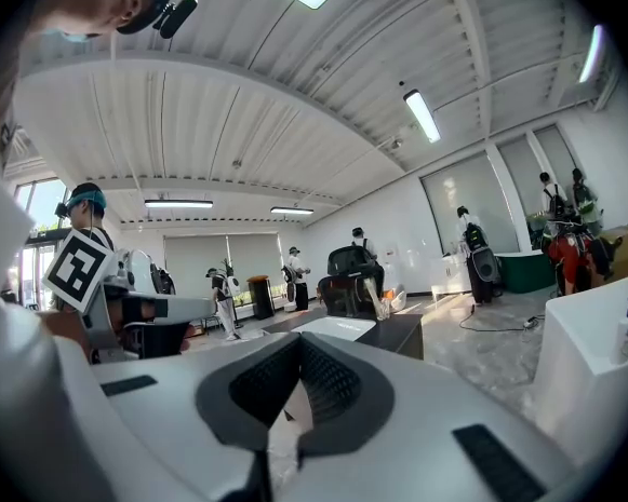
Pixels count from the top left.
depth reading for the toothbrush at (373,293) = 0.8 m
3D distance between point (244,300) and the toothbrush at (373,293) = 4.2 m
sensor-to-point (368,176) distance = 3.5 m
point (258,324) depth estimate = 3.5 m
